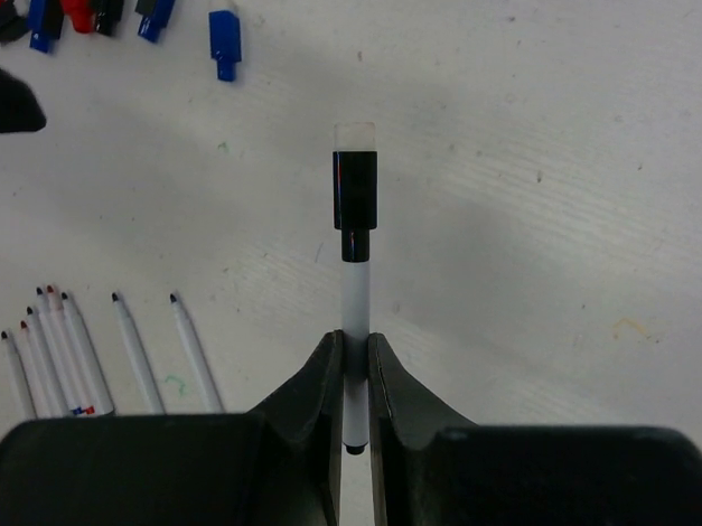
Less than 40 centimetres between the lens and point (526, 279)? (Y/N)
Y.
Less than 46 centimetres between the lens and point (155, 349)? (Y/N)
Y.
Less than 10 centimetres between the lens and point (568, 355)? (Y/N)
N.
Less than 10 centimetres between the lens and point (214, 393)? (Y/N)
N.
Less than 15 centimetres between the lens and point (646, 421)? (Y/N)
N.
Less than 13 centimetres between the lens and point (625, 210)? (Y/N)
N.
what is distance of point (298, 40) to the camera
Approximately 23.0 centimetres.
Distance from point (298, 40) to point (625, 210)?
Approximately 18.1 centimetres.
